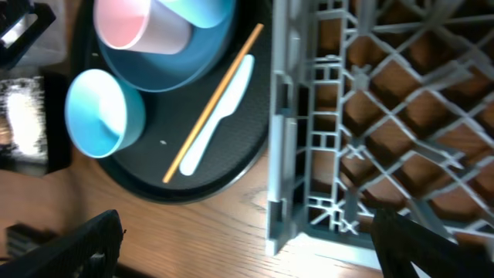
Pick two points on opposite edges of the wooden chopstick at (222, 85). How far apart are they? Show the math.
Actual size ~ 24.0 cm
Edge pixels: (164, 182), (260, 24)
Size in the image = sqrt((260 - 164)**2 + (182 - 24)**2) = 185 px
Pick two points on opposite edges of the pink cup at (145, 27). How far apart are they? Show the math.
Actual size ~ 10.2 cm
Edge pixels: (95, 27), (191, 27)
Size in the image = 191 - 95 = 96 px
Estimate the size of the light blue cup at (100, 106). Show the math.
Actual size ~ 11.9 cm
Edge pixels: (83, 72), (121, 149)
Size in the image = sqrt((121 - 83)**2 + (149 - 72)**2) = 86 px
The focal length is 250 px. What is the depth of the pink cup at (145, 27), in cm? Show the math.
Distance = focal length * actual size / size in the image = 250 * 10.2 / 96 = 26.6 cm
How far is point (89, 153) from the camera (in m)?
0.35
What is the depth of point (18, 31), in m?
0.24
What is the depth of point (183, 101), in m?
0.33
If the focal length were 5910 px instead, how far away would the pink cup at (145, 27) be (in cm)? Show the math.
Distance = focal length * actual size / size in the image = 5910 * 10.2 / 96 = 627.9 cm
